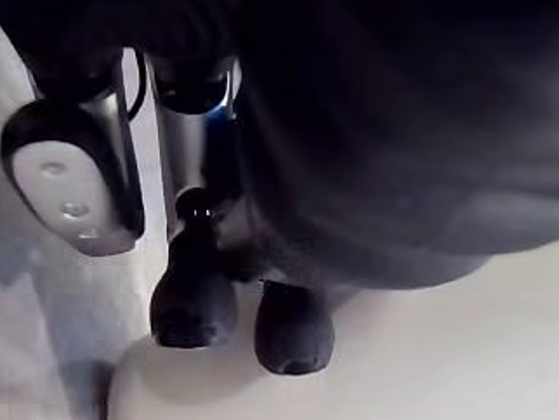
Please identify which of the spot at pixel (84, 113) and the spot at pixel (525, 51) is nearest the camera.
Of the spot at pixel (84, 113) and the spot at pixel (525, 51), nearest the camera position is the spot at pixel (525, 51).
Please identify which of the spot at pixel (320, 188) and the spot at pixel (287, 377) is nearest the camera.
Of the spot at pixel (320, 188) and the spot at pixel (287, 377), nearest the camera position is the spot at pixel (320, 188).
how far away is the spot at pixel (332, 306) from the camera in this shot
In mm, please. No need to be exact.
The picture puts the spot at pixel (332, 306) at a depth of 103 mm.
